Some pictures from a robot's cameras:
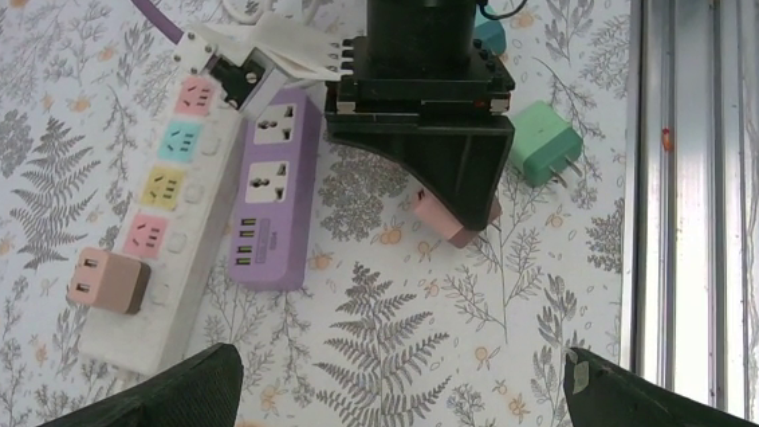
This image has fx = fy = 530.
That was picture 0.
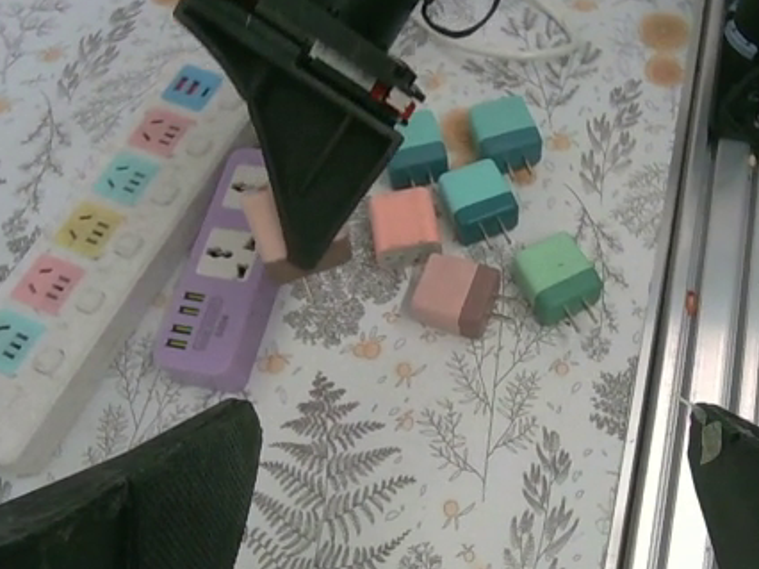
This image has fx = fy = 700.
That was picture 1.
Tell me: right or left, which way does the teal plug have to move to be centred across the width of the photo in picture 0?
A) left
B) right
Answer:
A) left
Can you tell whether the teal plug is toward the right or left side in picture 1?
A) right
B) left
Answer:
A) right
